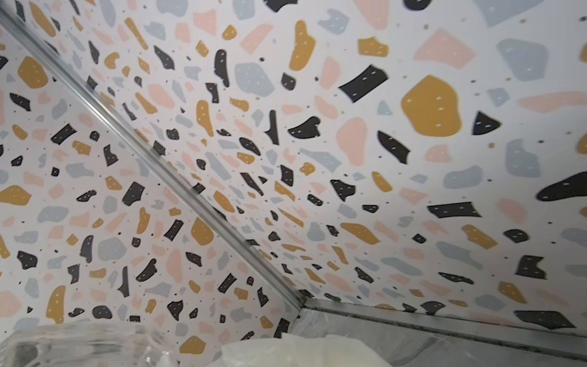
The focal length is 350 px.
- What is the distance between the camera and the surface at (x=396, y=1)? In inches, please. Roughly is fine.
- 13 inches or so.
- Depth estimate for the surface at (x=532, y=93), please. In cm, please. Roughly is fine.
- That's 33 centimetres.
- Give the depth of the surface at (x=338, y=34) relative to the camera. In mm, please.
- Looks like 371 millimetres.
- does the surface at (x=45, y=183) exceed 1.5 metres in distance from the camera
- no
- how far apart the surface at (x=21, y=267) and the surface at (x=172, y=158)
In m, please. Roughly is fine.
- Roughly 0.38 metres.
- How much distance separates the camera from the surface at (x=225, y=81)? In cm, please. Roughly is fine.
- Somewhere near 50 centimetres.
